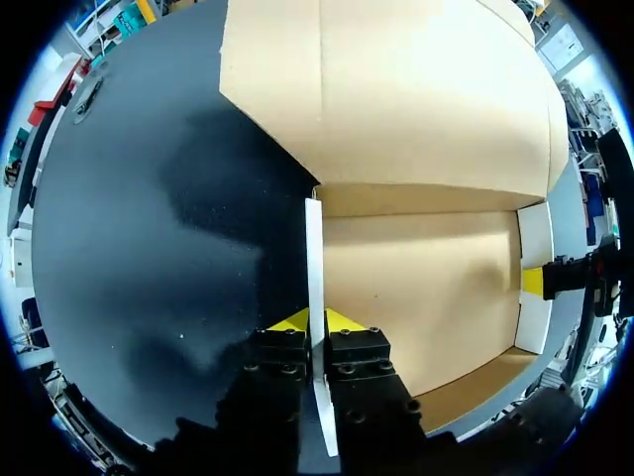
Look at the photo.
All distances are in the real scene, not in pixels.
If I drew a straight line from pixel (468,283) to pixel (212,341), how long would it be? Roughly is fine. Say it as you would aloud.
eighteen centimetres
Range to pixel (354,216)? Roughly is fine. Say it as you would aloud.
twelve centimetres
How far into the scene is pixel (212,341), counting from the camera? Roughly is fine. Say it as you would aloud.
ten centimetres
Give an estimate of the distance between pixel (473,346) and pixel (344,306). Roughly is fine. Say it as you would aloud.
twelve centimetres
